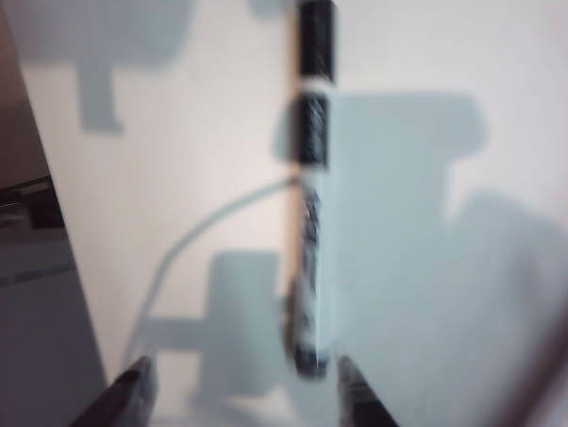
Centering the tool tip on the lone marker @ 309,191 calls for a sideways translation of 1.7 centimetres to the right.
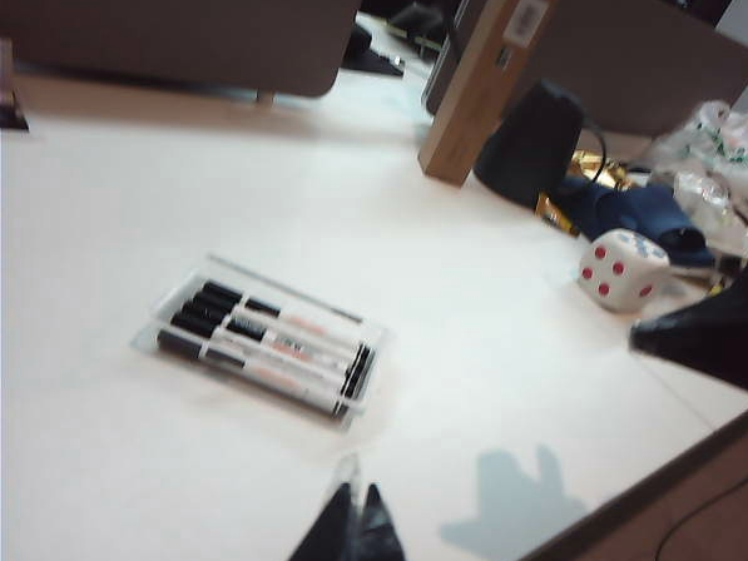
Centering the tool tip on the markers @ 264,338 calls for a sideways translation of 10.5 centimetres to the left.
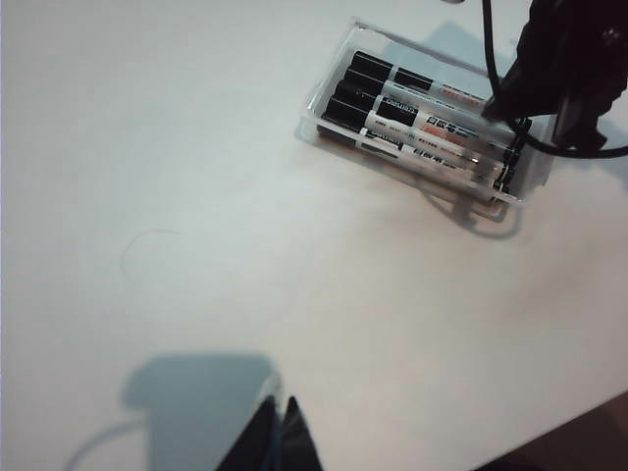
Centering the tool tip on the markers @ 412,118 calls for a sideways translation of 7.3 centimetres to the right.
